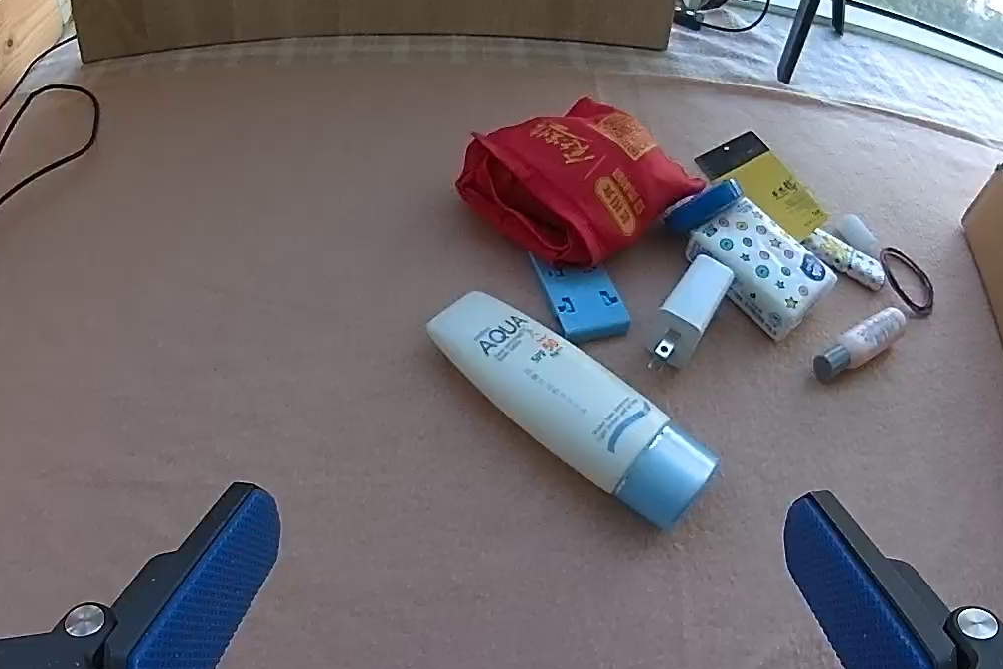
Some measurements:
- If the arm carries something sideways from the worktop at pixel [233, 328] to the white sunscreen tube at pixel [561, 398], which direction does it move across the picture, right or left? Return JSON.
- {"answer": "right"}
- Would a person facing the camera see the white sunscreen tube at pixel [561, 398] to the left of the worktop at pixel [233, 328]? Return JSON.
- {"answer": "yes"}
